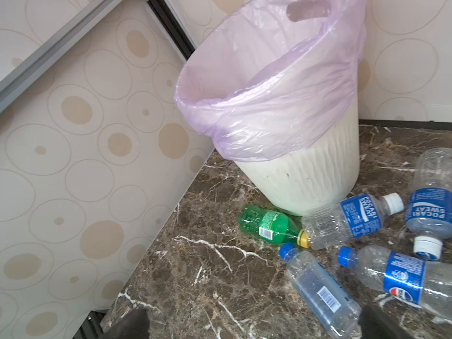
Prompt: Any idea how wide the item at 320,293 is in m? Leave out the unit.
Response: 0.053

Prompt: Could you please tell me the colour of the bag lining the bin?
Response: Light purple

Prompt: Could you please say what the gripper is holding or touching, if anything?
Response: The gripper does not appear to be holding or touching anything.

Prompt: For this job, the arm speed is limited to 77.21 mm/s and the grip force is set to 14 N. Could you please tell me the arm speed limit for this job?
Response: 77.21 mm/s

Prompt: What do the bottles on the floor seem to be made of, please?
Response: They seem to be made of plastic.

Prompt: Pick the nearer of the green bottle at 263,227 and the item at 320,293.
Response: item at 320,293

